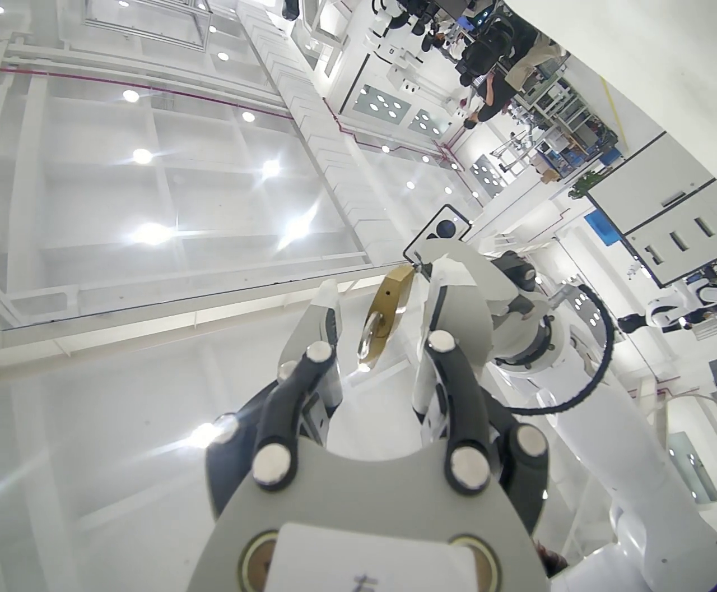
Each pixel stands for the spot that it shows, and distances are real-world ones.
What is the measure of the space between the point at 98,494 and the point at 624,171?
3918 mm

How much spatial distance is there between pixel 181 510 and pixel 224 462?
2.738 m

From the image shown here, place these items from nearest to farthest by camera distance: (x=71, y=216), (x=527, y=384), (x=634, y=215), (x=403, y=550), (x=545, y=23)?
(x=403, y=550)
(x=527, y=384)
(x=545, y=23)
(x=634, y=215)
(x=71, y=216)

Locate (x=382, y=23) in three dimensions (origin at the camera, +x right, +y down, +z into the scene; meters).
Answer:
(0.275, -2.968, 2.884)

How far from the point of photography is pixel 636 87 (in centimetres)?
30.3

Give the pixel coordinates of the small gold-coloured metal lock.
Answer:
(395, 290)

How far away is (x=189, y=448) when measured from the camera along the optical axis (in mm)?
2093

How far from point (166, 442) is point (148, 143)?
3.191 meters

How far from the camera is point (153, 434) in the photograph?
202.9cm

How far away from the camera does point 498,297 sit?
0.139 m

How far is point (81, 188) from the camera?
2428mm

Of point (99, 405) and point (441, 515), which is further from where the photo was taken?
point (99, 405)

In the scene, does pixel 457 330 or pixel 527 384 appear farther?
pixel 527 384

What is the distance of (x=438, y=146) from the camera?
6312mm

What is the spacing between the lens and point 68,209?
7.593ft

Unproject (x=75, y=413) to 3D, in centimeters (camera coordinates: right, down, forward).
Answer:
(-215.7, 98.2, 185.5)

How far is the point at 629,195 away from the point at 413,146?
542.7cm

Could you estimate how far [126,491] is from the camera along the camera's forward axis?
1801 millimetres
